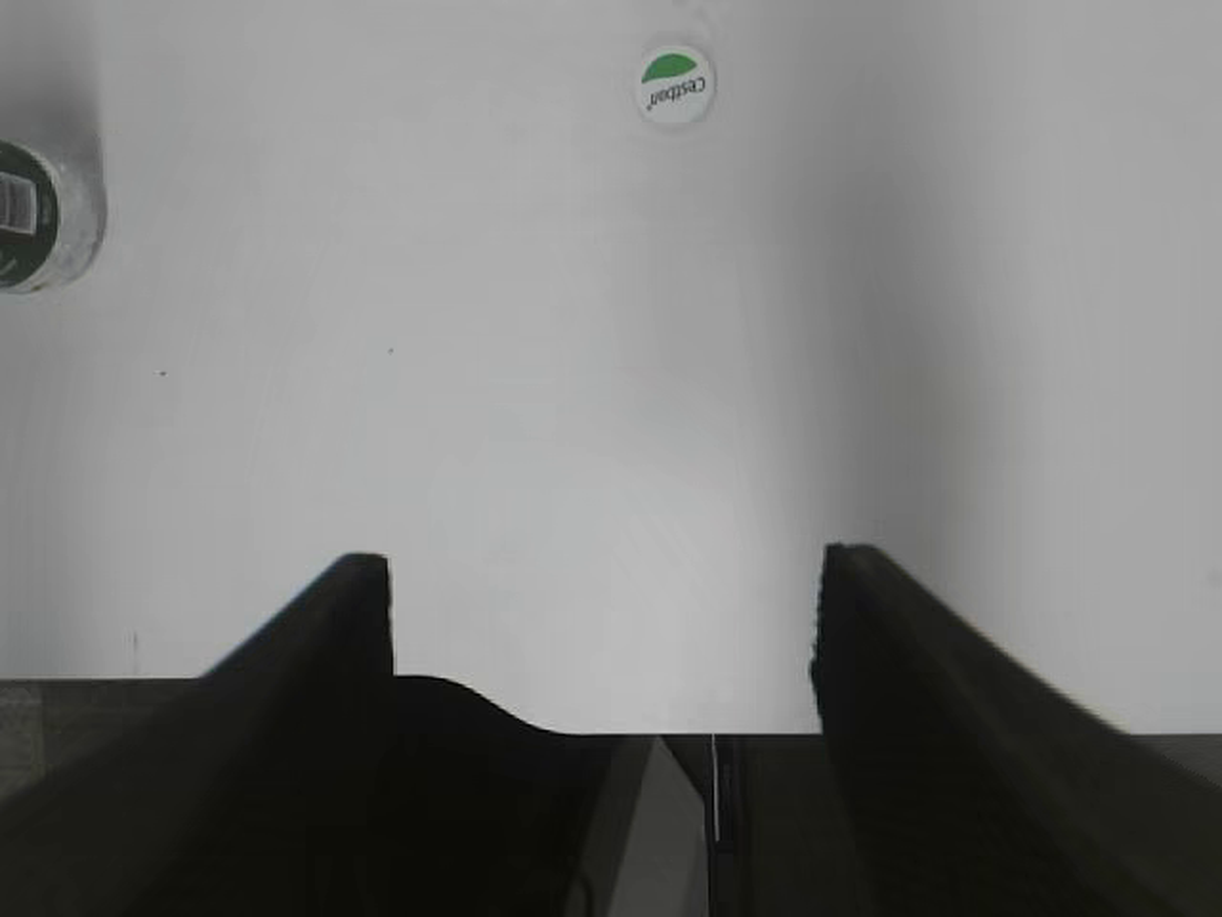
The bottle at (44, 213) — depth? Roughly 14.1 inches
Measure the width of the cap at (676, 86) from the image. Roughly 1.1 inches
